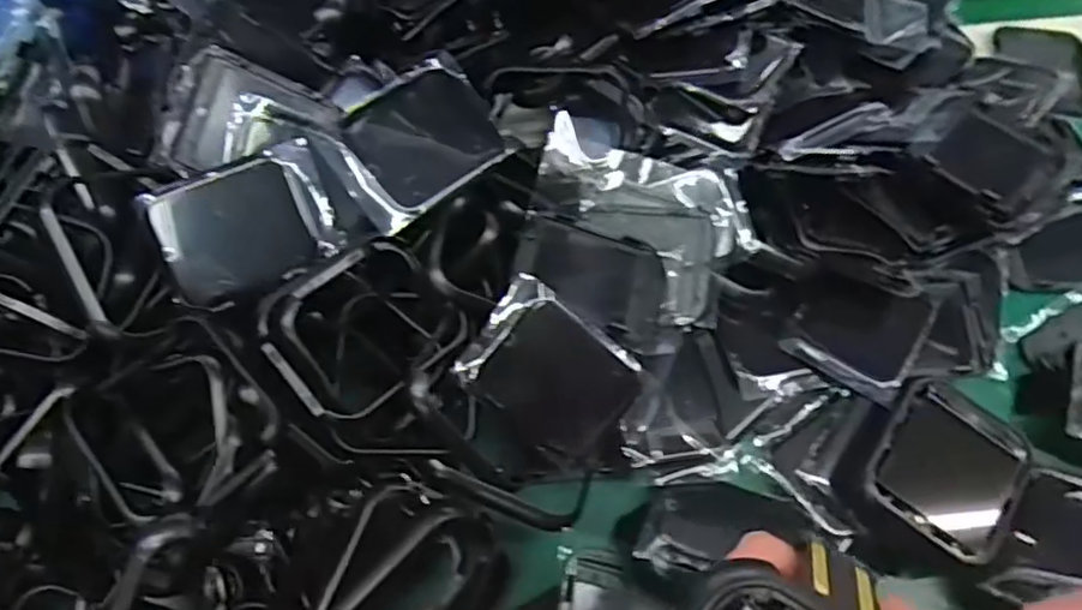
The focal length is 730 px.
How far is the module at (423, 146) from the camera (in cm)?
18.8
